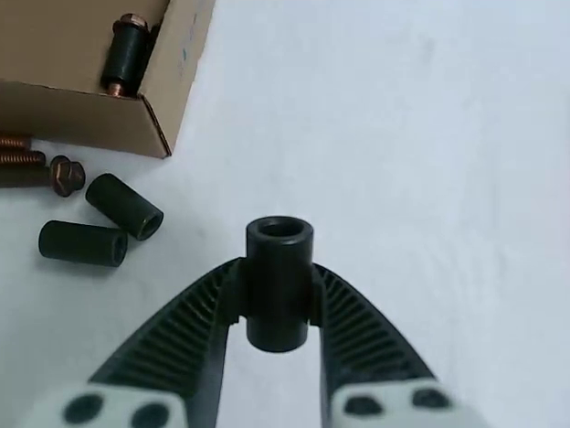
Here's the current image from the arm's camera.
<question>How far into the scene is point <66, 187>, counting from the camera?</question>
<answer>20.3 centimetres</answer>
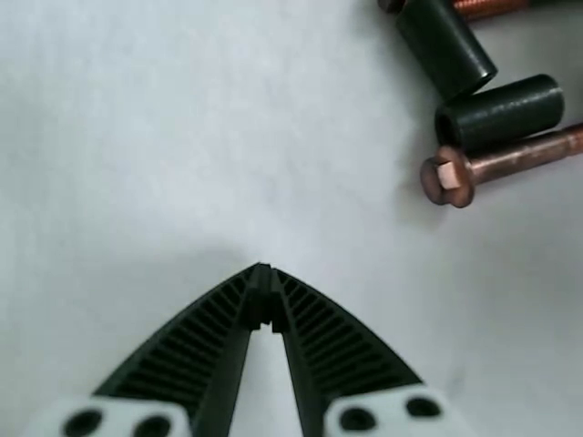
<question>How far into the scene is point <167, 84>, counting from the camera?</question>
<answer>14.7 centimetres</answer>
